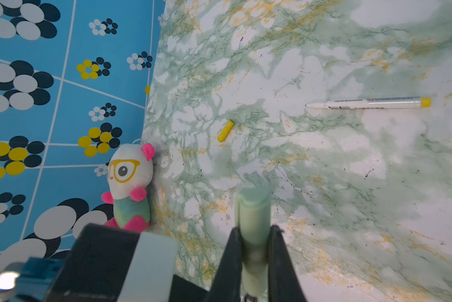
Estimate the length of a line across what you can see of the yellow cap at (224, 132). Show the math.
Real size ≈ 4.2 cm
Endpoints: (219, 141), (232, 120)
Apparent size = √((232 - 219)² + (141 - 120)²) = 25 px
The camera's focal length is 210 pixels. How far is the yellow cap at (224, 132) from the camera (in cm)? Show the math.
Depth = focal length · real size / apparent size = 210 · 4.2 / 25 = 35.3 cm
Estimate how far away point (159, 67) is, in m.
0.548
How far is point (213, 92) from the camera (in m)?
0.402
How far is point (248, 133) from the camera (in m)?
0.339
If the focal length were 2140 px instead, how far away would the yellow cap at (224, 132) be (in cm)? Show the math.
Depth = focal length · real size / apparent size = 2140 · 4.2 / 25 = 359.5 cm
